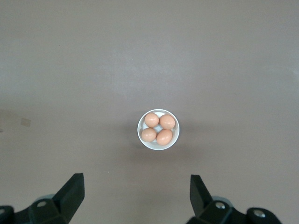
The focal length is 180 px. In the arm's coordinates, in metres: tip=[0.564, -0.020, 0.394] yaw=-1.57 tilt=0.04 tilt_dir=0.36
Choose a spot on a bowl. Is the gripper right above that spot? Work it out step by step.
Bowl: pixel (158, 130)
Spot straight below the gripper: (147, 124)
Gap right in the image ≈ 0.030 m
Gap up in the image ≈ -0.020 m
Image right, in the arm's axes = (cos(yaw), sin(yaw)) = (cos(-1.57), sin(-1.57)) = (0.001, -1.000)
Image up, in the arm's axes = (-sin(yaw), cos(yaw)) = (1.000, 0.001)
Move = gap right × image right + gap up × image up = 0.030 × (0.001, -1.000) + (-0.020) × (1.000, 0.001) = (-0.020, -0.030) m
Goal = tip + move = (0.564, -0.020) + (-0.020, -0.030) = (0.544, -0.050) m
Length of the move = √((-0.020)² + (-0.030)²) = 0.036 m
Lined up (within 0.02 m)? 0.036 ≥ 0.02, so no
